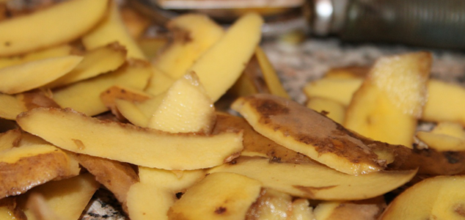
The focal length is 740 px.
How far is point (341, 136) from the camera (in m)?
0.244
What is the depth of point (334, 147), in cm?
23.7
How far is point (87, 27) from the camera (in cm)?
30.2
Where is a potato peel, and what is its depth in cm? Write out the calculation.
Position in the image: (125, 141)
Edge pixels: (17, 121), (235, 156)
Apparent size = sqrt((235 - 17)^2 + (156 - 121)^2) = 221 px
Actual size: about 7.0 cm
Distance = focal length * actual size / apparent size = 740 * 7.0 / 221 = 23.4 cm
